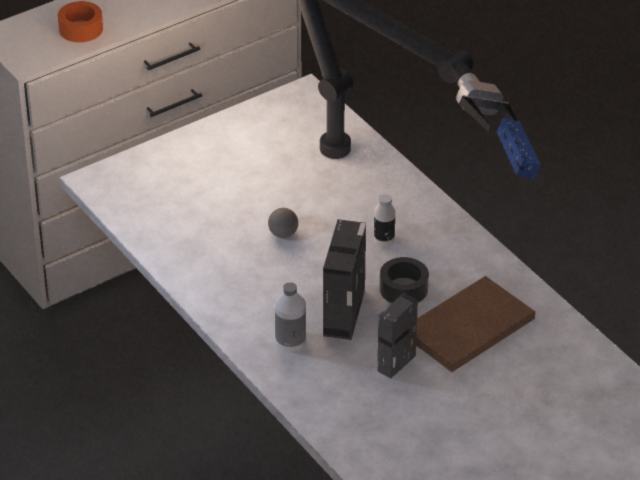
more distant: the surface at 614,222 or the surface at 231,304 - The surface at 614,222.
less depth (the box at 397,335 vs the surface at 625,66) - The box at 397,335.
viewer distance to the bottle at 290,319 - 505 centimetres.
the surface at 343,338 z distance from camera - 514 centimetres.
the surface at 508,333 depth value - 514 centimetres.
the surface at 90,222 z distance from camera - 614 centimetres.
